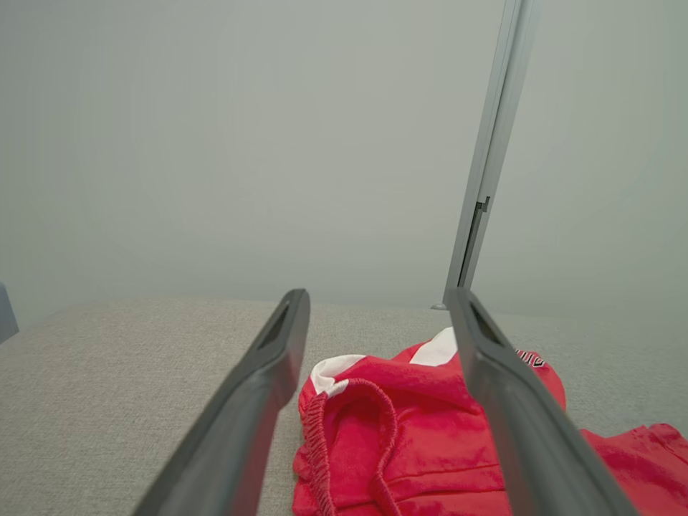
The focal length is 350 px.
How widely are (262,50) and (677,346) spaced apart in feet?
2.70

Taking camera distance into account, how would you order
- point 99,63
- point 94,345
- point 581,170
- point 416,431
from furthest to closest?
point 581,170
point 99,63
point 94,345
point 416,431

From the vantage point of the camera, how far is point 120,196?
707 millimetres

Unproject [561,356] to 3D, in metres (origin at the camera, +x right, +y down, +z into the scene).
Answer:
(0.269, 0.122, 0.400)

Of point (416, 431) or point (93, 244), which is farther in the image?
point (93, 244)

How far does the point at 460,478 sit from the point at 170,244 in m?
0.69

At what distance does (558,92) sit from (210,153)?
69.4 cm

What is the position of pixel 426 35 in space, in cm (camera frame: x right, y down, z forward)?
(15.0, -40.4, 63.3)

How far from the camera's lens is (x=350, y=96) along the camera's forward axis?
2.187 ft

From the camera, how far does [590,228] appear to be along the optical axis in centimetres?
76.4

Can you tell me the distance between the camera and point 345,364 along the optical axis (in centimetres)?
28.5

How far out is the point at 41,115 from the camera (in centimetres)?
64.7

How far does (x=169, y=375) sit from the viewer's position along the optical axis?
1.127 ft

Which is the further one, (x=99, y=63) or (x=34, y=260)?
(x=34, y=260)

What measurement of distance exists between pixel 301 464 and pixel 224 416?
20.1 centimetres

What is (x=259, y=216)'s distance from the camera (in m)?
0.73

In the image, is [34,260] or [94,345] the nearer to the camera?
[94,345]

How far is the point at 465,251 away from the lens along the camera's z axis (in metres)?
0.79

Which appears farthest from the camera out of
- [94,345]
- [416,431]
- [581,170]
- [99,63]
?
[581,170]

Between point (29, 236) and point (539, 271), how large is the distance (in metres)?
1.08

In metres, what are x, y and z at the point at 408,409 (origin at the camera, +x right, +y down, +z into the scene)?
(0.054, 0.126, 0.283)

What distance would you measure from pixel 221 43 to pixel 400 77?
31.3 centimetres

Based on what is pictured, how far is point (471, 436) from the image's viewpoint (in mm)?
255
